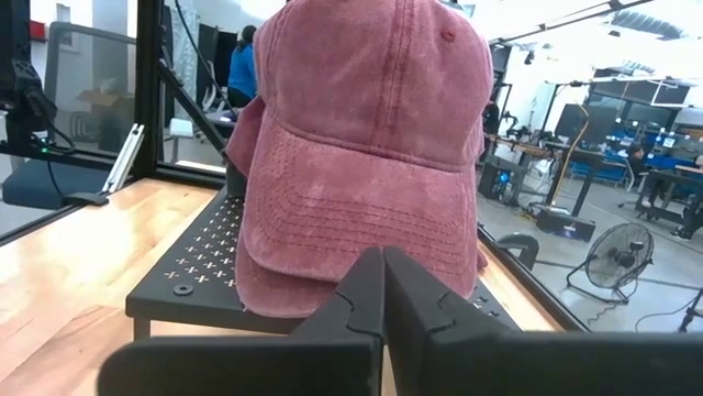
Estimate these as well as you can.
What is the distance between point (648, 161) and point (181, 167), measured point to point in mm? No need to be exact. Use a full sentence.
The distance from point (648, 161) to point (181, 167) is 6173mm.
Find the real distance, not the image one, between point (103, 237) and point (105, 44). Report lengths in mm. No need to be exact. Use a full sentence.
The distance separating point (103, 237) and point (105, 44) is roughly 1581mm.
Give me the depth of point (103, 237). Report lengths in mm. No need to be exact. Use a full sentence.
Along the camera's viewing axis, point (103, 237) is 477mm out.
Determine whether point (648, 161) is located at a distance greater than 3200mm from the camera.
yes
Would you say point (105, 44) sits under 760mm away from the camera?
no
What's the camera's distance to point (33, 184) in mm? No need to be exact. Use a full sentence.
The z-distance from the camera to point (33, 184) is 1292mm.
What's the camera's distance to point (179, 230) in mm? No need to be exact. Use a full sentence.
Seen from the camera, point (179, 230) lies at a depth of 538mm.
Tell me the distance from the viewpoint to point (112, 315). Report lengths in mm. No need to be exact. Use a full sentence.
The distance from the camera to point (112, 315) comes out to 342mm.
